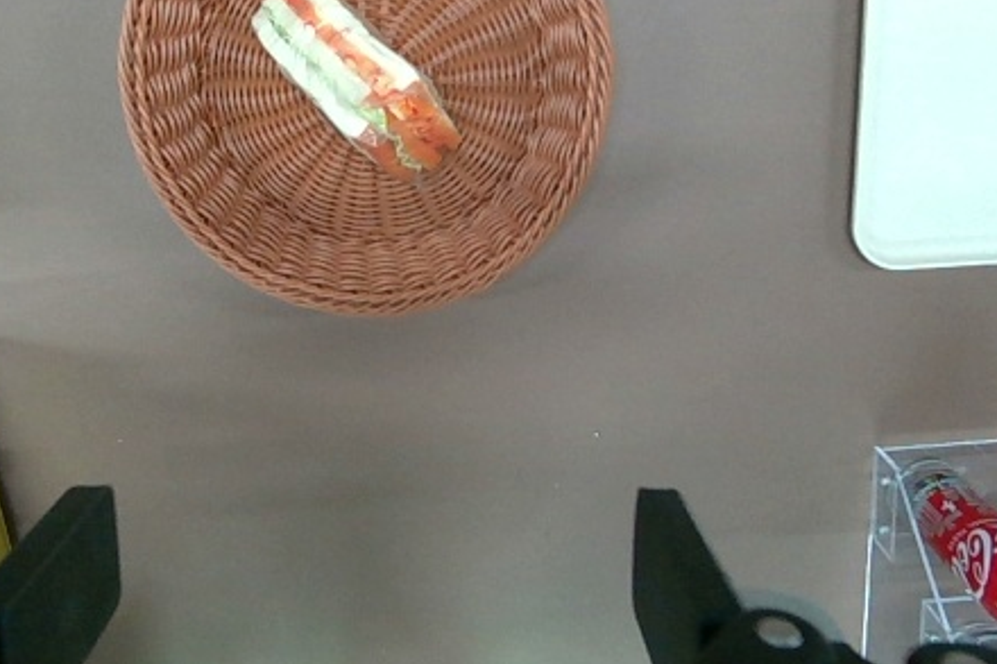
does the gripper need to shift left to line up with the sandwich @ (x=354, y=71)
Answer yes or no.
Yes.
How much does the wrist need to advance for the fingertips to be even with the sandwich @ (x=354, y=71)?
About 32.1 centimetres.
